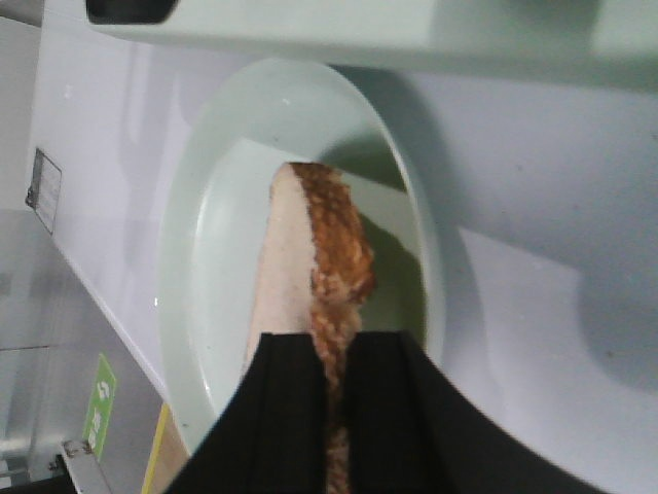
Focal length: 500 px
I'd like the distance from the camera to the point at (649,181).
4.7 inches
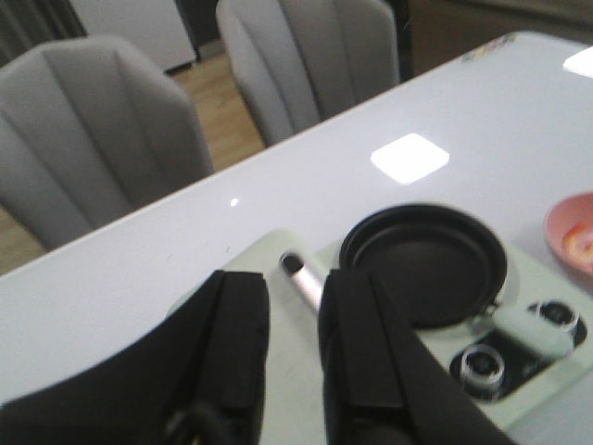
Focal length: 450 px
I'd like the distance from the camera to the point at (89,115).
43.0 inches
